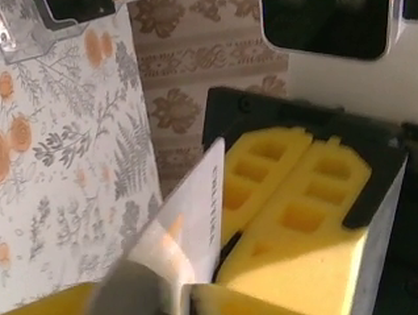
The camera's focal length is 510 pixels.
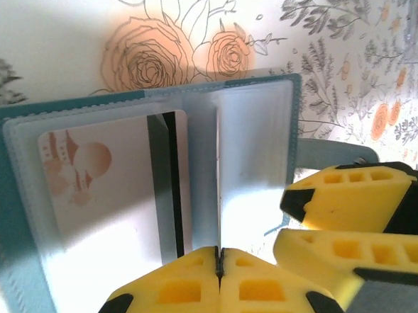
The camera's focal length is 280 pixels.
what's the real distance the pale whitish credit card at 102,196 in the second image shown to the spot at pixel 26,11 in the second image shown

6.1 centimeters

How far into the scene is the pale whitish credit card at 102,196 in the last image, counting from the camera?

9.9 centimeters

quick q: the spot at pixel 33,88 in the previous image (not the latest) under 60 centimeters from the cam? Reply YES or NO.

YES

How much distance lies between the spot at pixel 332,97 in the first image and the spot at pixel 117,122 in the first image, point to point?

41.3 centimeters

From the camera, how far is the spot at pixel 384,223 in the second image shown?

14.4 centimeters

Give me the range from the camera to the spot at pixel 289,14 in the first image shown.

16.7 centimeters

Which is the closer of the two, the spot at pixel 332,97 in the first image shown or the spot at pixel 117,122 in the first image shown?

The spot at pixel 332,97 in the first image shown

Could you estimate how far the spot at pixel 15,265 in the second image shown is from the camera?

8.8 centimeters

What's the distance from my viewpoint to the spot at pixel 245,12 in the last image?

13.1 centimeters

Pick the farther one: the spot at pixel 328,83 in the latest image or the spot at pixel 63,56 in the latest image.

The spot at pixel 328,83 in the latest image

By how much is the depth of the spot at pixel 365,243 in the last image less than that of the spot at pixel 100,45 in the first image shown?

44.0 centimeters

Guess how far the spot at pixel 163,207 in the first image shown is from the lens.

8.8 centimeters

